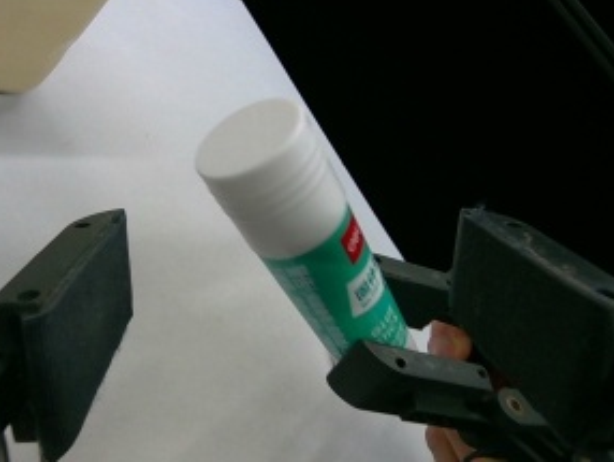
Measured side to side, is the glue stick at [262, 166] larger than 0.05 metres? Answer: No.
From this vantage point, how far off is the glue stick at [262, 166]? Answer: 0.090 metres.
